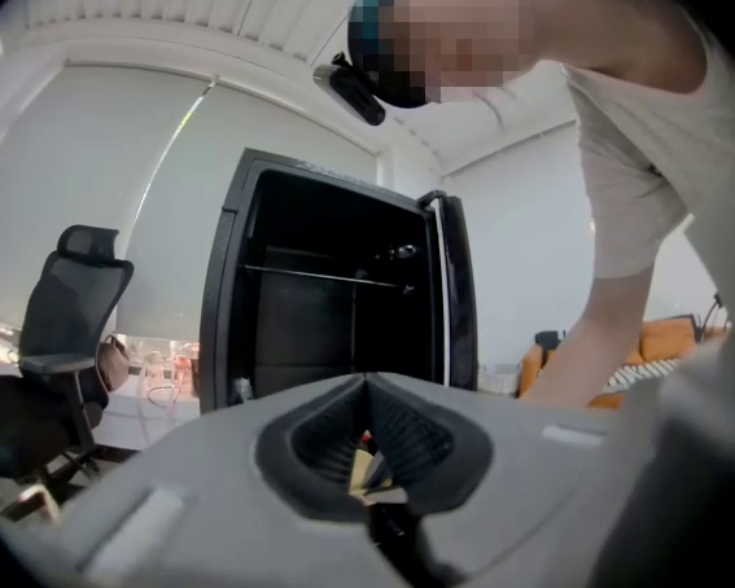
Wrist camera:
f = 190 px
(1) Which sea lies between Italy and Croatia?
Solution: The Adriatic Sea
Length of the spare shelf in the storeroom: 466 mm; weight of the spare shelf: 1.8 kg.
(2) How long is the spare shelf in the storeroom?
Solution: The spare shelf in the storeroom is 466 mm long.
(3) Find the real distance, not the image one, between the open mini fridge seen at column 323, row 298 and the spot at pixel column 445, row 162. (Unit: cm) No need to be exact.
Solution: 271
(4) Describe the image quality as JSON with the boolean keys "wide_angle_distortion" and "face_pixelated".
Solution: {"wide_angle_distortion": true, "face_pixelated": true}
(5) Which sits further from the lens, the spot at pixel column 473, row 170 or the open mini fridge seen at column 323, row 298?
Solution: spot at pixel column 473, row 170
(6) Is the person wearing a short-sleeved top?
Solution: Yes, it has short sleeves.
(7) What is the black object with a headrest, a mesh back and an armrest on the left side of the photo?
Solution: It is an office chair.
